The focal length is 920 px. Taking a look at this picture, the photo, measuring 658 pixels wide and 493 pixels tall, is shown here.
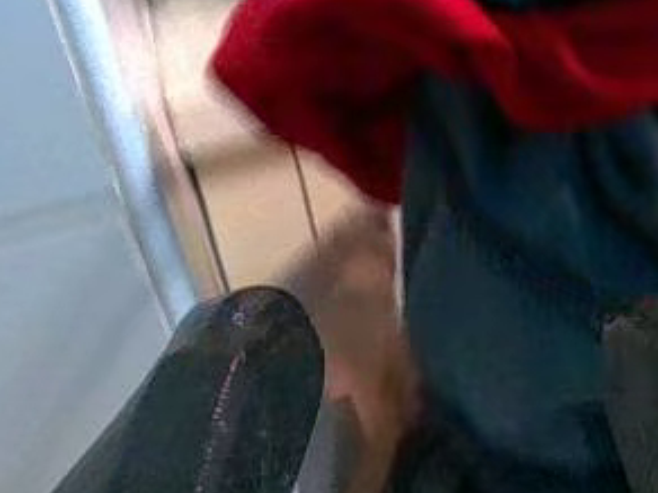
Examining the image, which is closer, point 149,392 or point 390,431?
point 149,392

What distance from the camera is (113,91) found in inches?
10.47

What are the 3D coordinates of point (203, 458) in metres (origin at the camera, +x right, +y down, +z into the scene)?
(-0.009, 0.016, 0.069)

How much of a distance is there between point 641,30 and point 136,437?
216 mm

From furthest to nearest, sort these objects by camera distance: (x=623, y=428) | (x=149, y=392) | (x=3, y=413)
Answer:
(x=3, y=413) → (x=623, y=428) → (x=149, y=392)

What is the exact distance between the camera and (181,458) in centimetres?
6.9

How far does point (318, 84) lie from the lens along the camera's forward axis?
283 millimetres

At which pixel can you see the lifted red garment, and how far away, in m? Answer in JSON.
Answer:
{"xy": [420, 14], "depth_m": 0.248}

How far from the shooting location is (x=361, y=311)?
466mm

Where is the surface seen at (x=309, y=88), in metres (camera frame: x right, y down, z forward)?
(-0.006, -0.049, 0.285)

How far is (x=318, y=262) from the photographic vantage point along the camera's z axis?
441 millimetres

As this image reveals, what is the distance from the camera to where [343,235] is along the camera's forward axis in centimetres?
45.0

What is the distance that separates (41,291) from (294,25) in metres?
0.114

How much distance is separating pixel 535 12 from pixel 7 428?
0.709 feet

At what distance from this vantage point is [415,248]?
322mm

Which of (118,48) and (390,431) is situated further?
(390,431)

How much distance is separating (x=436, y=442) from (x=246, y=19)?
0.205m

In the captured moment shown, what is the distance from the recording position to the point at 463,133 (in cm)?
28.3
